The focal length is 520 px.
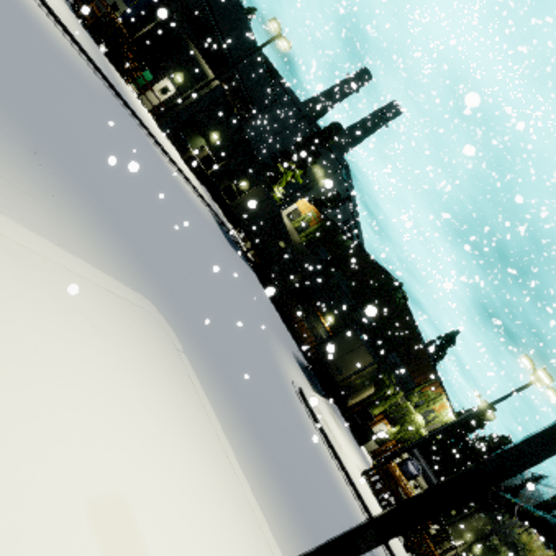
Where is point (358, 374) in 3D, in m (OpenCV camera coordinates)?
(4.71, 5.91, 33.14)

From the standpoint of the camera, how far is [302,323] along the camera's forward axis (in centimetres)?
4984

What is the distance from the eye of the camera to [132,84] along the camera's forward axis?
3451cm

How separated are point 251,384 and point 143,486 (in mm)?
10295

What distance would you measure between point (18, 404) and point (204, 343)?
29.0ft

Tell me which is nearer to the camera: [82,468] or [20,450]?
[20,450]

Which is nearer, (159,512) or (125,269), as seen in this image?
(159,512)

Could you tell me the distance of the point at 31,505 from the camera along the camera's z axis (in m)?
3.72

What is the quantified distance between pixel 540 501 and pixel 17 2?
4269cm

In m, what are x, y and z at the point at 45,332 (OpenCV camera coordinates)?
(-2.48, 0.58, 5.31)

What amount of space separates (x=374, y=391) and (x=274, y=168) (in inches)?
898

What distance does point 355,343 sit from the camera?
3310 centimetres

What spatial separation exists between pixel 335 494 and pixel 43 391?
15829 mm

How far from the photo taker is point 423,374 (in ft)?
153

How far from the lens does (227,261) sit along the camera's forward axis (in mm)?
28984

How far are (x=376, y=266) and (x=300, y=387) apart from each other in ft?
88.1

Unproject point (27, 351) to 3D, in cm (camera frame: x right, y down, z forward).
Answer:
(-240, 71, 474)

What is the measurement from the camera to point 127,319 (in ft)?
25.9

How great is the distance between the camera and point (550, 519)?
2724 centimetres

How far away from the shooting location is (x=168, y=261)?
14.5m

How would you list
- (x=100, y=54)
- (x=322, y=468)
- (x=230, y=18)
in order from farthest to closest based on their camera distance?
(x=230, y=18) → (x=100, y=54) → (x=322, y=468)

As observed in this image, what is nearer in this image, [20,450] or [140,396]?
[20,450]

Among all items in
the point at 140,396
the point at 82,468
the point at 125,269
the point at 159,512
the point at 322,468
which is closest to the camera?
the point at 82,468
